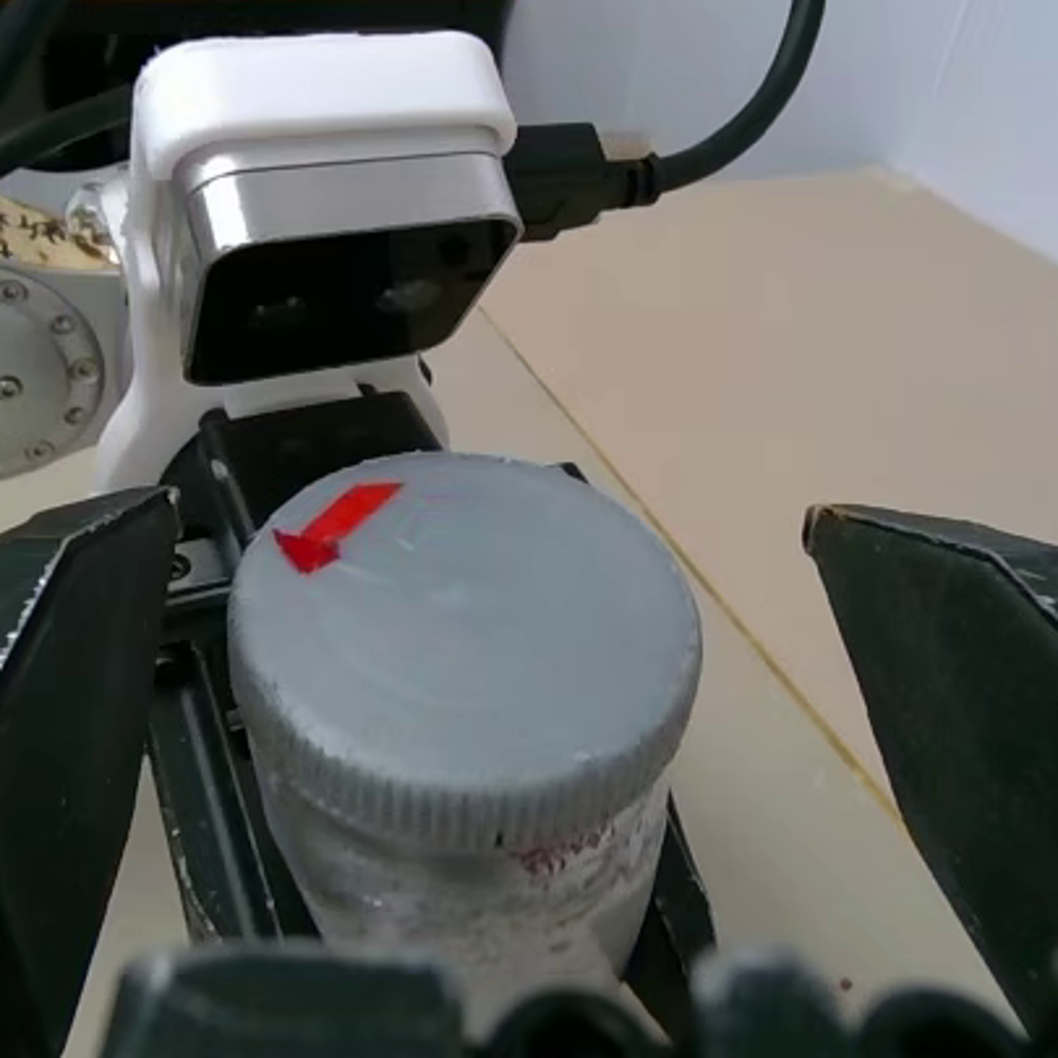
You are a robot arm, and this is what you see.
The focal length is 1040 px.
With the gripper opened to 3 cm, will the round grey lid at column 474, row 602 fit between the fingers? True or false?
Answer:
False.
